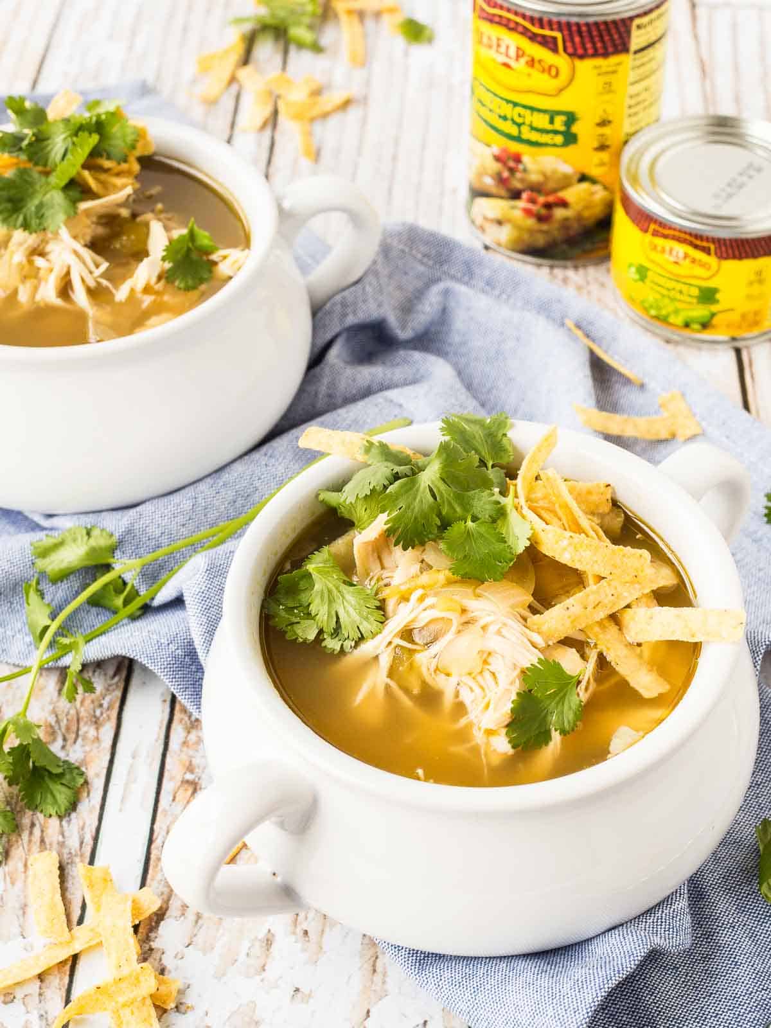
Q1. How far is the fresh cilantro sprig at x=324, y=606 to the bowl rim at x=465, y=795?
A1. around 7.1 cm

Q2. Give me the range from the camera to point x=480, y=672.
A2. around 47.9 cm

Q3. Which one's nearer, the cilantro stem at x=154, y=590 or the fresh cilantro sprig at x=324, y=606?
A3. the fresh cilantro sprig

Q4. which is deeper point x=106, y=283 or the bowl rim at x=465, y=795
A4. point x=106, y=283

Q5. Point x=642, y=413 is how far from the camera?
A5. around 67.4 cm

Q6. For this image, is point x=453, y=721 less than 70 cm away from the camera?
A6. yes

